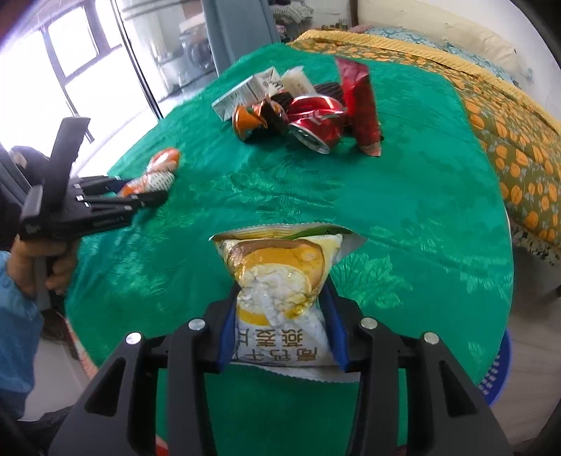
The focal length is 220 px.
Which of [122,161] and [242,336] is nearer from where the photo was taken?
[242,336]

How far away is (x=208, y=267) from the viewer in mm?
172

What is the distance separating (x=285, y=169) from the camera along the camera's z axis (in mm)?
229

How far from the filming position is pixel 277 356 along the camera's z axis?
0.083 m

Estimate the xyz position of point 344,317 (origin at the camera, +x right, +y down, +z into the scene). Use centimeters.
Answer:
(2.6, 3.5, 7.9)

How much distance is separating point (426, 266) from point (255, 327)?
142 millimetres

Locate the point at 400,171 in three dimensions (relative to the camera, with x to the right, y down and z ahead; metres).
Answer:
(0.134, -0.067, 0.207)

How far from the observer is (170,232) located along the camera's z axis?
7.93 inches

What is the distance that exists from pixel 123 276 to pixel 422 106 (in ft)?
1.769

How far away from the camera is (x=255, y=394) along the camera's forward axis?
113 mm

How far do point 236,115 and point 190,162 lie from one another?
9.1 centimetres

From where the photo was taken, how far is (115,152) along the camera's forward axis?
172.4 cm

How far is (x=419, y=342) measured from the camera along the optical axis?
0.062 m

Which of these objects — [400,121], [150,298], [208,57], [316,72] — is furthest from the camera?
[208,57]

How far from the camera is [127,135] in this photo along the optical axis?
6.152ft

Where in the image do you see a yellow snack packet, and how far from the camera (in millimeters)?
(281, 277), 91 millimeters

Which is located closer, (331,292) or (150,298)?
(331,292)

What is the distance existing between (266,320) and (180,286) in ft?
0.374
